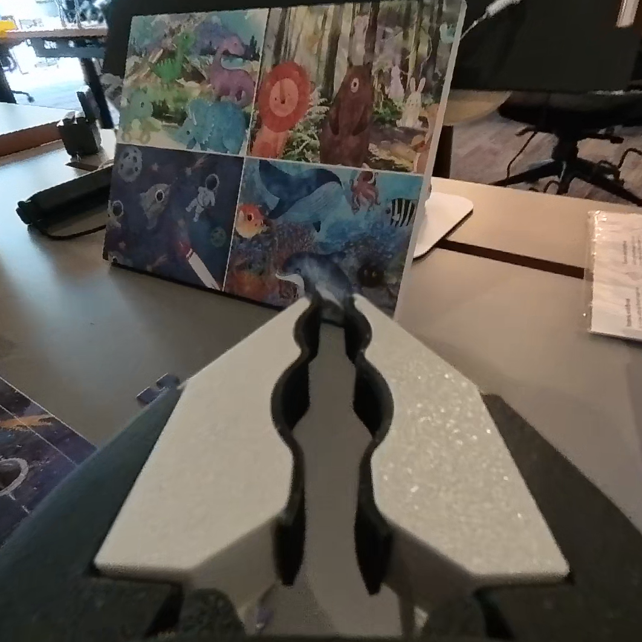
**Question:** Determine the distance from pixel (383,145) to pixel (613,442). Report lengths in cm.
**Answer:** 23.1 cm

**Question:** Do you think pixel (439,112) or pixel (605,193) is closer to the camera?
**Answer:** pixel (439,112)

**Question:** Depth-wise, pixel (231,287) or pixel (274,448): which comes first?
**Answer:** pixel (274,448)

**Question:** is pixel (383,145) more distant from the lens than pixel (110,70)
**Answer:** nope

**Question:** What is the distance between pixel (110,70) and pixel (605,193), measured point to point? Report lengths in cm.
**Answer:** 242.6 cm

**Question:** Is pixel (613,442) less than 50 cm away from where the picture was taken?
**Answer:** yep

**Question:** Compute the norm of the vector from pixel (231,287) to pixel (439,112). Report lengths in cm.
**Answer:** 20.1 cm

